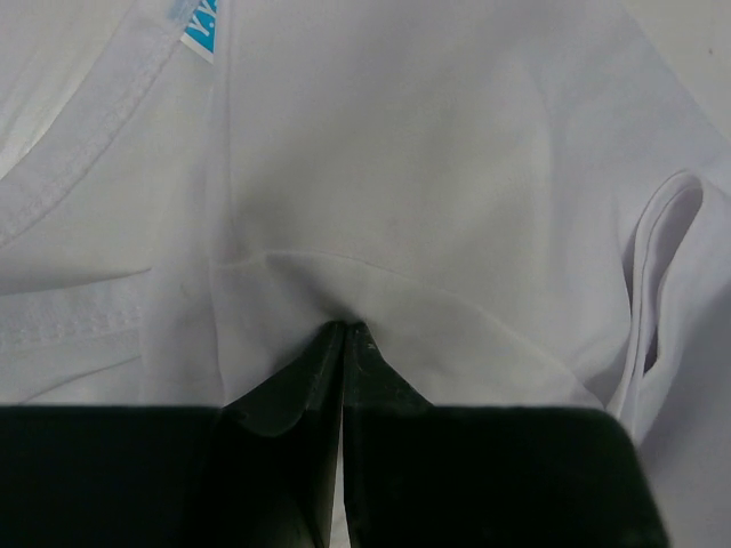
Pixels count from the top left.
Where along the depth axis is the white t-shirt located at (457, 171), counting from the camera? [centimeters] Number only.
14.4

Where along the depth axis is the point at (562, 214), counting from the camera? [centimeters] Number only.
16.0

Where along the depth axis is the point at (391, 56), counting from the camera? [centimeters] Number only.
13.0

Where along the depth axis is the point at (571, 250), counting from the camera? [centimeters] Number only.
16.6

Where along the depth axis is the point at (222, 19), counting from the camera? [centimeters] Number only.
11.6

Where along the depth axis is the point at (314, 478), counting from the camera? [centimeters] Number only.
6.9

